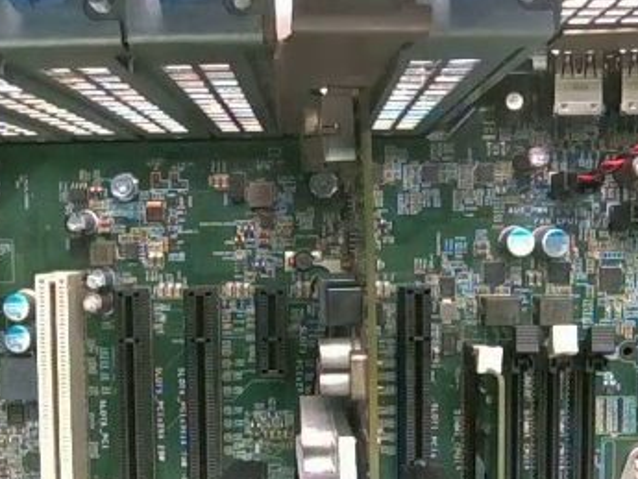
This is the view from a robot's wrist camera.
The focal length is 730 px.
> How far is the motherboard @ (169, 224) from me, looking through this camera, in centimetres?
approximately 21.4 centimetres
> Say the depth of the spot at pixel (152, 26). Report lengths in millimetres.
approximately 105 millimetres
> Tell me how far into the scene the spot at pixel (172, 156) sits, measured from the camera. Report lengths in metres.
approximately 0.214 metres
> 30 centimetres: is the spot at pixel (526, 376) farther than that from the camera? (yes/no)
no
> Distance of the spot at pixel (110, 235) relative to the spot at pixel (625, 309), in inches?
approximately 6.0 inches
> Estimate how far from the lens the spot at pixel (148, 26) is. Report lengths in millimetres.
approximately 105 millimetres
